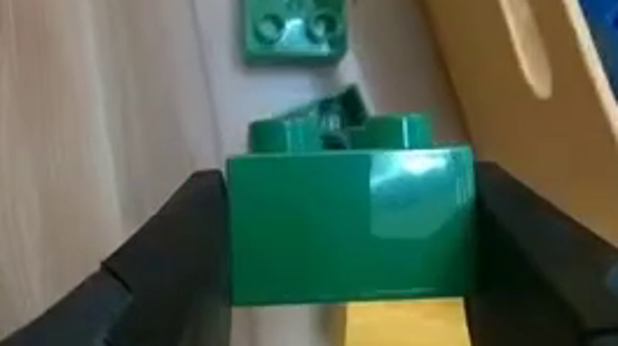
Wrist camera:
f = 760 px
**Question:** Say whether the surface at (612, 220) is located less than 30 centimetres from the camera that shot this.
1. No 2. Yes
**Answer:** 2. Yes

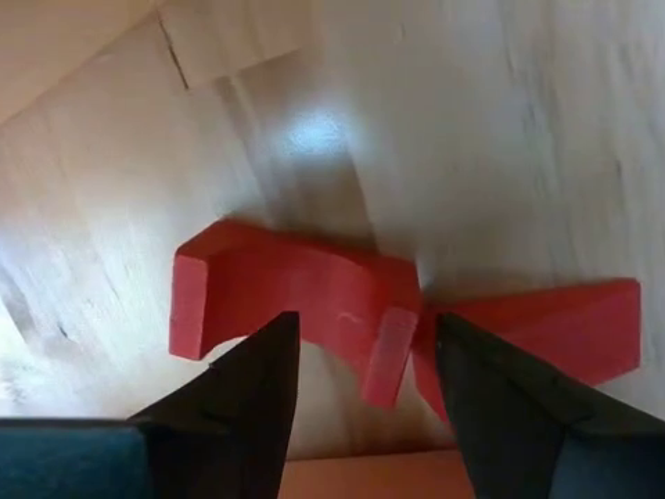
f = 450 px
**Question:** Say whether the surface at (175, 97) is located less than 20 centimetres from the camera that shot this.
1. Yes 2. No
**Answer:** 1. Yes

